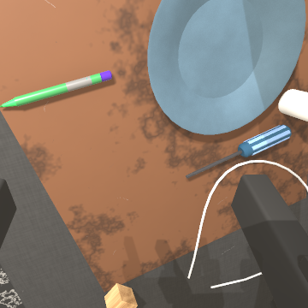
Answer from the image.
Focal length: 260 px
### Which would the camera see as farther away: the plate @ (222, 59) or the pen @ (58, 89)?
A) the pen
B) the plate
B) the plate

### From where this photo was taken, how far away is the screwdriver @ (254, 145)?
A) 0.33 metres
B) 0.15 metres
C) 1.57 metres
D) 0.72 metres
A) 0.33 metres

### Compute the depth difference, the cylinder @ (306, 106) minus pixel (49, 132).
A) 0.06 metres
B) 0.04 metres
A) 0.06 metres

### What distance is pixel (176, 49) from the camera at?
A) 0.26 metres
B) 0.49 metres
A) 0.26 metres

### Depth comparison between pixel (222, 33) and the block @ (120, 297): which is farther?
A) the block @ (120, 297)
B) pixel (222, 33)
A) the block @ (120, 297)

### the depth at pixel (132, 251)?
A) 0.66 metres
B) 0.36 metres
B) 0.36 metres

